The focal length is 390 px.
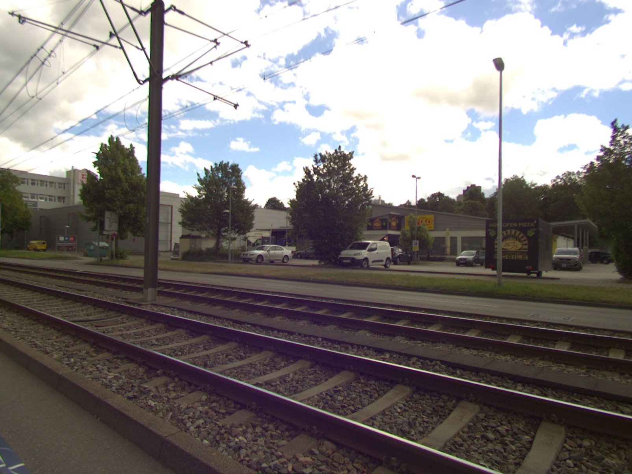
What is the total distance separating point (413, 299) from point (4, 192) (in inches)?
3116

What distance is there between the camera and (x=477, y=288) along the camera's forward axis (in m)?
15.0

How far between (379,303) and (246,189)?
27917mm

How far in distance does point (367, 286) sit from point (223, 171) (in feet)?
72.7

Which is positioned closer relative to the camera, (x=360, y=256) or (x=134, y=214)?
(x=360, y=256)

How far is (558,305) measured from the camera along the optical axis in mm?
12241

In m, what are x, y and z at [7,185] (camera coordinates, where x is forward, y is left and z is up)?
(66.52, 54.13, 8.88)

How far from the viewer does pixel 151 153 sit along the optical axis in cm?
950

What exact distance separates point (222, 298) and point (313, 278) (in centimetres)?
889

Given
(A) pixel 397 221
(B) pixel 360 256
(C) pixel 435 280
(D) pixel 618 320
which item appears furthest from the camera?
(A) pixel 397 221

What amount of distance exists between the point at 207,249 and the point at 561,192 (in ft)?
244

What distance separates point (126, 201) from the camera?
119 feet

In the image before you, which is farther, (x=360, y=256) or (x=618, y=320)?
(x=360, y=256)

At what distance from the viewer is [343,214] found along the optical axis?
95.3 feet

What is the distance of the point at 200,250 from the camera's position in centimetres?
3905

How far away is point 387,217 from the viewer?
50646 mm

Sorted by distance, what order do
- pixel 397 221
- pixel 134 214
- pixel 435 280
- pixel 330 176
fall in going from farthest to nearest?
pixel 397 221 → pixel 134 214 → pixel 330 176 → pixel 435 280

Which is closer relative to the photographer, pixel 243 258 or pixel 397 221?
pixel 243 258

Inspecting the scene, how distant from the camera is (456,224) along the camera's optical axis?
49.3m

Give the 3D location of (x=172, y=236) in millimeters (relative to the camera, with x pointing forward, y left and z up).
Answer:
(63541, 23534, 91)

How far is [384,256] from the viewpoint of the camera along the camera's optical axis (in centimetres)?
2652

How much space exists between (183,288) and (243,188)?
23968mm

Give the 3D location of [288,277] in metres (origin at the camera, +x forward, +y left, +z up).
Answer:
(20.79, 1.49, -2.06)
